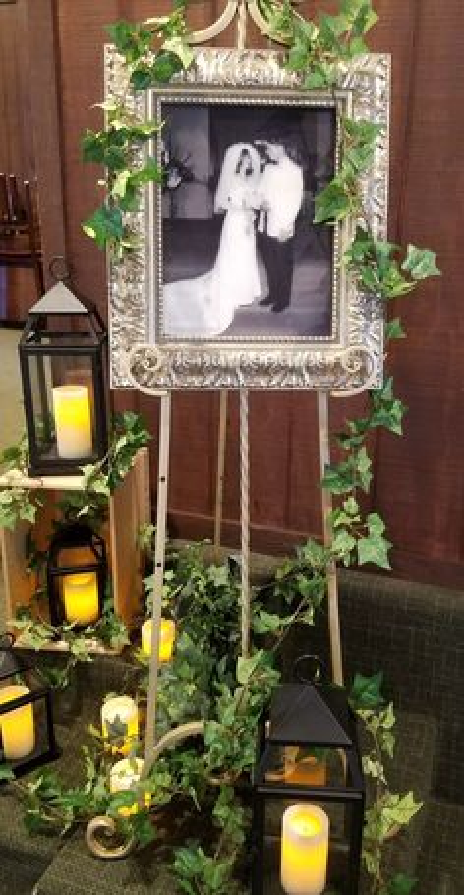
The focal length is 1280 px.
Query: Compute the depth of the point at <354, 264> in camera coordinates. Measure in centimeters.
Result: Looks like 174.2 cm.
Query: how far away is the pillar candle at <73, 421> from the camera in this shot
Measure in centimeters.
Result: Close to 219.0 cm.
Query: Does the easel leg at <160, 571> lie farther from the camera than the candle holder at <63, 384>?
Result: no
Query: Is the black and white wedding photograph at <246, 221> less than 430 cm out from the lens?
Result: yes
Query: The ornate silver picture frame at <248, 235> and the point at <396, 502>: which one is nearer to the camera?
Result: Pretty sure it's the ornate silver picture frame at <248, 235>.
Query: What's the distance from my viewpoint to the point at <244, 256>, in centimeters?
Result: The camera is 176.0 cm from the point at <244, 256>.
